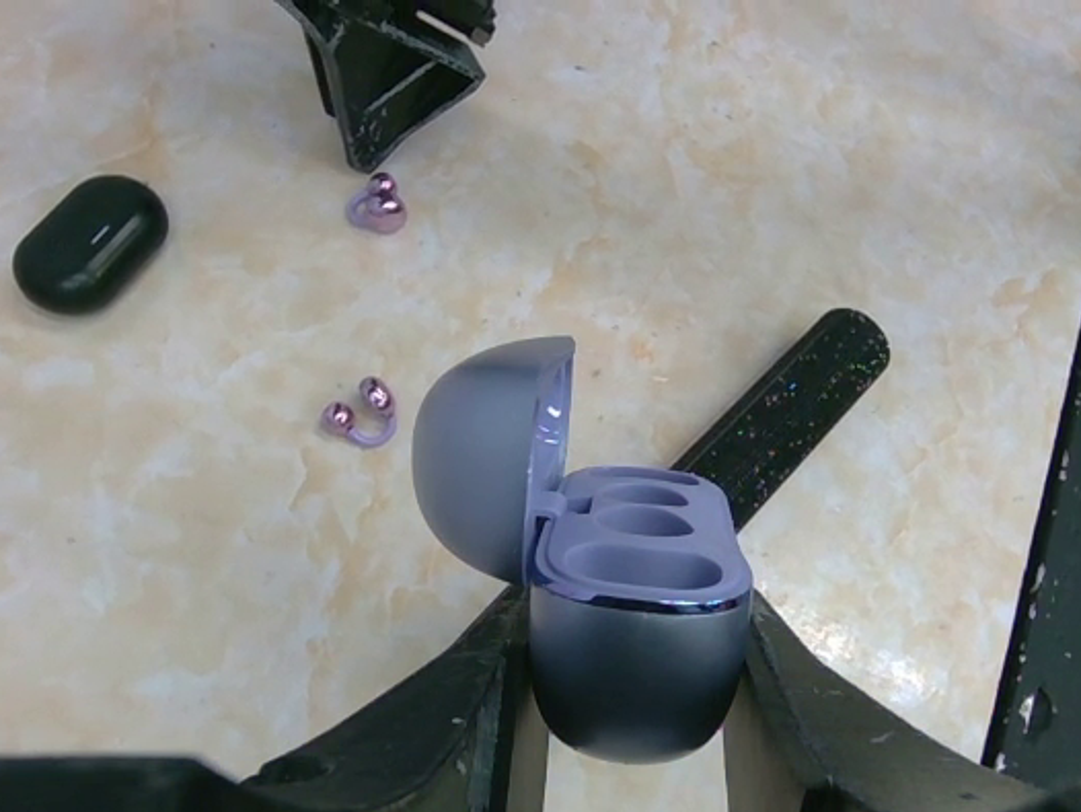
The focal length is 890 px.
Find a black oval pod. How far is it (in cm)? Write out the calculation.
Position in the image: (89, 245)
Edge pixels: (34, 301), (148, 187)
Apparent size = sqrt((148 - 34)^2 + (301 - 187)^2) = 161 px
Physical size ≈ 6.5 cm
Distance = focal length * physical size / apparent size = 890 * 6.5 / 161 = 35.9 cm
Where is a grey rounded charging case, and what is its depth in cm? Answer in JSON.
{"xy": [609, 535], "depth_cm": 11.0}
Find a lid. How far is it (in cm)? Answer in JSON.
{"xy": [494, 410], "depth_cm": 10.5}
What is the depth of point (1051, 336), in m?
0.473
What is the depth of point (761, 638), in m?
0.115
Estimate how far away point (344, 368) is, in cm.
38.1
